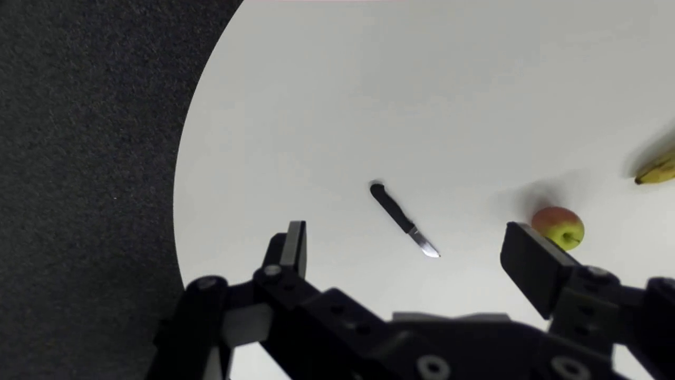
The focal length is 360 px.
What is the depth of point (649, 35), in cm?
50.4
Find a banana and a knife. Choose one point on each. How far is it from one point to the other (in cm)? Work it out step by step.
Banana: pixel (661, 170), depth ≈ 53.2 cm
Knife: pixel (393, 208), depth ≈ 59.4 cm
Difference in the image plane ≈ 38.8 cm
Depth difference = 59.4 − 53.2 = 6.2 cm
Straight-line distance = √(difference in the image plane² + depth difference²) = √(38.8² + 6.2²) = 39.3 cm
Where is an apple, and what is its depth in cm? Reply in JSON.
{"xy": [559, 227], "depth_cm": 53.2}
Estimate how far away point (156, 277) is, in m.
1.528
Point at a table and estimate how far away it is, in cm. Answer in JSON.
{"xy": [295, 132], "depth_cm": 57.3}
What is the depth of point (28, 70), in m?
1.282
